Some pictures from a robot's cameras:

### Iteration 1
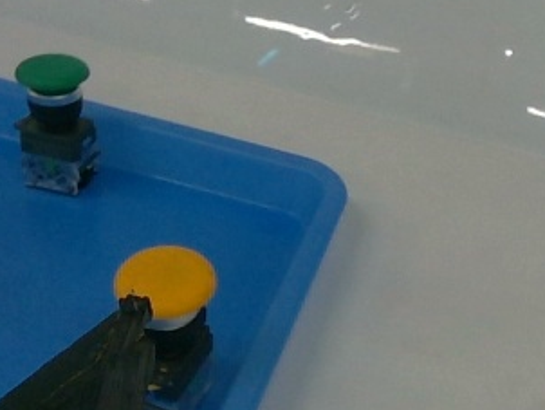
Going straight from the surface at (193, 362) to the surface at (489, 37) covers 15in.

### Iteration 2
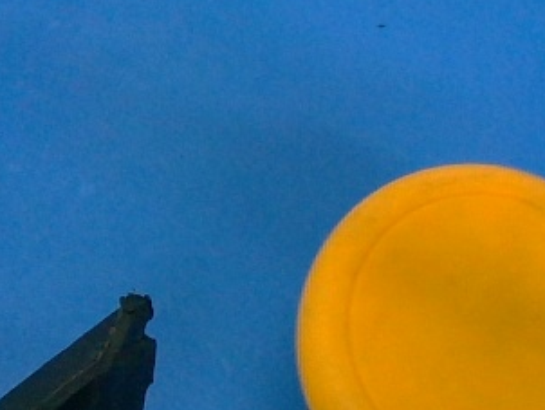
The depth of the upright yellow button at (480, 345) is 3in.
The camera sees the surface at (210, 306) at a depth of 6in.
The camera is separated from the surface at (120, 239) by 6in.
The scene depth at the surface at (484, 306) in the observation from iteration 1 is 16in.

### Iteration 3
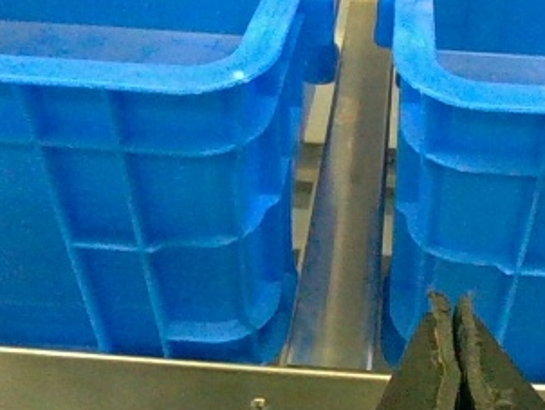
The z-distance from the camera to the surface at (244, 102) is 10in.
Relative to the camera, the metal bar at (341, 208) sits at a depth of 16in.
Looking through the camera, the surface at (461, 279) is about 11in away.
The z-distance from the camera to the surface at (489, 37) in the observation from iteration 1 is 22in.
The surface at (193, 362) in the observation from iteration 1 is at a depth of 12in.
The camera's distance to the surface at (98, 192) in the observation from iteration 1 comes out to 18in.
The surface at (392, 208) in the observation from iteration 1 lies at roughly 18in from the camera.
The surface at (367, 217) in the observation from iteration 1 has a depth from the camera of 18in.
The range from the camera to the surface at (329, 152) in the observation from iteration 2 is 6in.
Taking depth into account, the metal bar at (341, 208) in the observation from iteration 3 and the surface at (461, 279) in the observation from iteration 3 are 5in apart.
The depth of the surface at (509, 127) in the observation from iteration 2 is 6in.
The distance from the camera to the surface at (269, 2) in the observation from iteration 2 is 7in.
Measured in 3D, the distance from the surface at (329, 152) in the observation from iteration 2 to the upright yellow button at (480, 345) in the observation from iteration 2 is 4in.
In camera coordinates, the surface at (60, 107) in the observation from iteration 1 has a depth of 16in.
